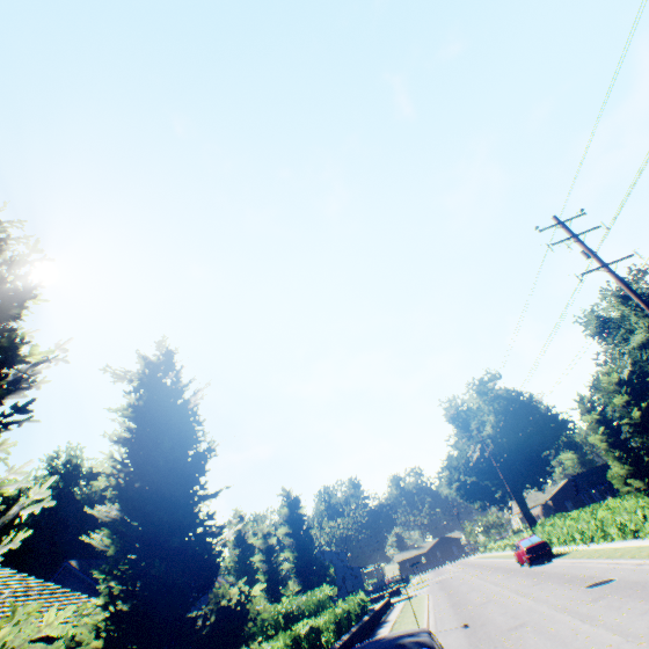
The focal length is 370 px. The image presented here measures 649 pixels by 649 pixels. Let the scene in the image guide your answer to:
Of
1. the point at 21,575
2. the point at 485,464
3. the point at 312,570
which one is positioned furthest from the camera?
the point at 485,464

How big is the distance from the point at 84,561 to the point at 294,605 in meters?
24.1

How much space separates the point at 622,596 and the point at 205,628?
1183cm

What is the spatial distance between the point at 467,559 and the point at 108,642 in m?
89.7

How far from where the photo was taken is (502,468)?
52653 mm

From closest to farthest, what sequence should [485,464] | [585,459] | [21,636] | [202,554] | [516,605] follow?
[21,636], [202,554], [516,605], [485,464], [585,459]

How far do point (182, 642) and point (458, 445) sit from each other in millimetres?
66763

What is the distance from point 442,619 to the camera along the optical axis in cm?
1806

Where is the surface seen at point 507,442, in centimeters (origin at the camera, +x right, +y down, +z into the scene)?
(2622, 1696, 5345)

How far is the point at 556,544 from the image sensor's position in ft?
106

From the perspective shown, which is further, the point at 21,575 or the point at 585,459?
the point at 585,459

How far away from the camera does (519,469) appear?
173ft

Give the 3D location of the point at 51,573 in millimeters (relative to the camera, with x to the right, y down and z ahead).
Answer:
(-28794, 26271, 39169)

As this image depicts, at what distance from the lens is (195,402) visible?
40.5 feet

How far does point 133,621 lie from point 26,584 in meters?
4.41

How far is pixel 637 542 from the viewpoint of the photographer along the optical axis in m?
18.9

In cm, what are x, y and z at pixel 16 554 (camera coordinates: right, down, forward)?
(-3137, 2350, 3783)

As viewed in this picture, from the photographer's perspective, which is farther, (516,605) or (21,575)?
(516,605)

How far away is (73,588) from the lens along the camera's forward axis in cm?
3178

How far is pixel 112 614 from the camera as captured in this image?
767 centimetres

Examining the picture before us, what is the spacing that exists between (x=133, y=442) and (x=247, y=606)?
206 inches

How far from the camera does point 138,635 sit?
27.2ft
